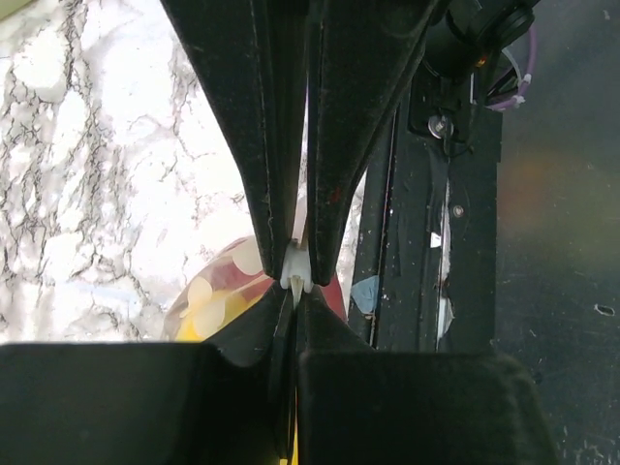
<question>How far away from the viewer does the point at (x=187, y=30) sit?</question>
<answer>The point at (x=187, y=30) has a depth from the camera of 64 mm.</answer>
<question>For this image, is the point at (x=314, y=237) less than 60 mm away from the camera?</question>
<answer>No</answer>
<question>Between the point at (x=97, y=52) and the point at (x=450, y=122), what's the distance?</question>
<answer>The estimated distance from the point at (x=450, y=122) to the point at (x=97, y=52) is 377 mm.</answer>
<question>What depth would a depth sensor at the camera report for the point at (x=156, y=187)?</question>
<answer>The point at (x=156, y=187) sits 354 mm from the camera.</answer>
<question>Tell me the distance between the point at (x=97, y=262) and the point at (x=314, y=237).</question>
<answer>The real-world distance between the point at (x=97, y=262) and the point at (x=314, y=237) is approximately 298 mm.</answer>
